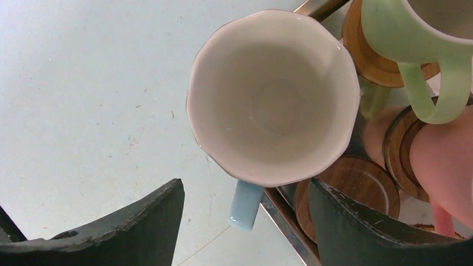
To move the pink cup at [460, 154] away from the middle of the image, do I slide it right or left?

right

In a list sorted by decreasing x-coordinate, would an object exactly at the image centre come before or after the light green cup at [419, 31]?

after

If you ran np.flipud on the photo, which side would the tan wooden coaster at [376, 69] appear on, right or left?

right

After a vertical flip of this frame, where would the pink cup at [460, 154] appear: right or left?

right

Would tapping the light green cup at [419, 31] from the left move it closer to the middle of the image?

no

